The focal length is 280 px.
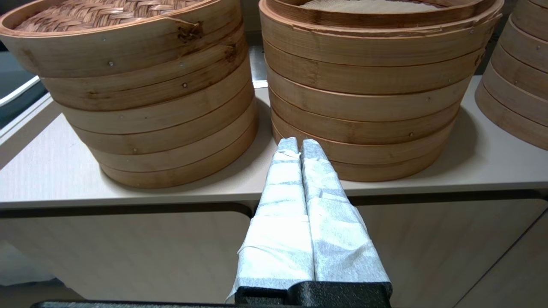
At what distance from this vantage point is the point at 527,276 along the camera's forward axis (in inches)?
19.12

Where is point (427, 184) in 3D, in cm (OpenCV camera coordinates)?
(18.8, 3.3, 34.1)

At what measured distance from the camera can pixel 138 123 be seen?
0.30 m

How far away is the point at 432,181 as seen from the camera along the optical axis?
13.55 inches

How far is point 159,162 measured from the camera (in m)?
0.33

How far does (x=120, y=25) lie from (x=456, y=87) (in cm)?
32.9

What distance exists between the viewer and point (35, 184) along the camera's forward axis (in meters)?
0.39

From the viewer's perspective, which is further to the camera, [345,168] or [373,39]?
[345,168]

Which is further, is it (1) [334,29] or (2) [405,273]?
(2) [405,273]

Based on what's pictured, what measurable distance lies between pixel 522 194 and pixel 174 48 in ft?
1.48

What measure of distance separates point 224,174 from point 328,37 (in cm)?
20.9

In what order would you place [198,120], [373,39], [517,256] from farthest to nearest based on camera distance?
[517,256], [198,120], [373,39]

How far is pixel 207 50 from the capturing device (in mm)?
288

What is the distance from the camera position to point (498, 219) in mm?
382

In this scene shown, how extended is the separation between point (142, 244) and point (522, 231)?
1.829 ft

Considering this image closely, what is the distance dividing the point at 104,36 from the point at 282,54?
0.17 meters

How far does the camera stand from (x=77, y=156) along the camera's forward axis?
1.375ft

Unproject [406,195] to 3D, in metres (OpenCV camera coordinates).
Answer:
(0.171, 0.050, 0.359)

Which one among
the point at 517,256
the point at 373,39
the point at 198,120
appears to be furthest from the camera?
the point at 517,256

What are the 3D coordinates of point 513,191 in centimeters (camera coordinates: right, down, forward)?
(30.8, 4.4, 35.7)

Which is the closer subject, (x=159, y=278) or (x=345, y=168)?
(x=345, y=168)

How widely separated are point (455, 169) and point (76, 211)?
50.9 cm

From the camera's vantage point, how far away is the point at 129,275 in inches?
19.13
